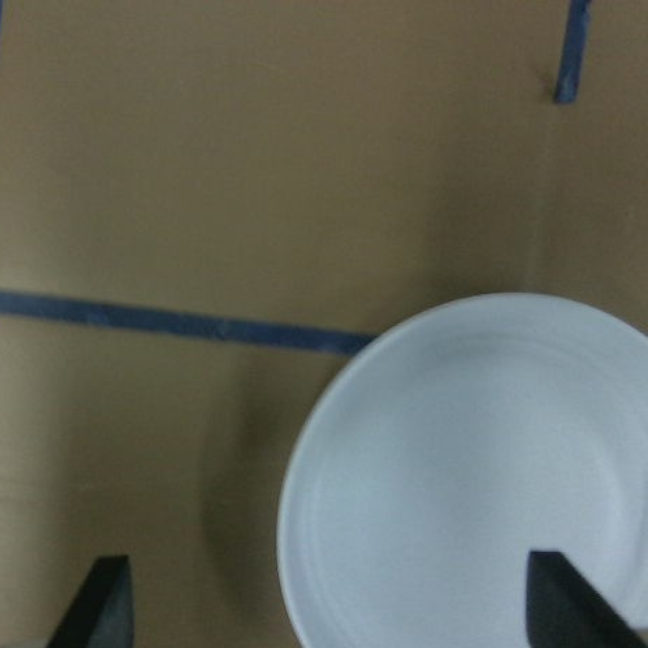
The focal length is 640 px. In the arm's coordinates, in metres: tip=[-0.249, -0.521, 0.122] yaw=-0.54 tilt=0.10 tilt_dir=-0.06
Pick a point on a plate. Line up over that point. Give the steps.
Plate: at (506, 425)
Where the gripper would land: (276, 449)
Gap right in the image ~ 0.104 m
Gap up in the image ~ 0.009 m
Image right, in the arm's axes = (cos(yaw), sin(yaw)) = (cos(-0.54), sin(-0.54)) = (0.858, -0.514)
Image up, in the arm's axes = (-sin(yaw), cos(yaw)) = (0.514, 0.858)
Move = gap right * image right + gap up * image up = 0.104 * (0.858, -0.514) + 0.009 * (0.514, 0.858) = (0.094, -0.046) m
New position = tip + move = (-0.249, -0.521) + (0.094, -0.046) = (-0.155, -0.567) m
Distance to move = sqrt(0.094**2 + (-0.046)**2) = 0.105 m
Already lined up (within 0.02 m)? 0.105 >= 0.02, so no
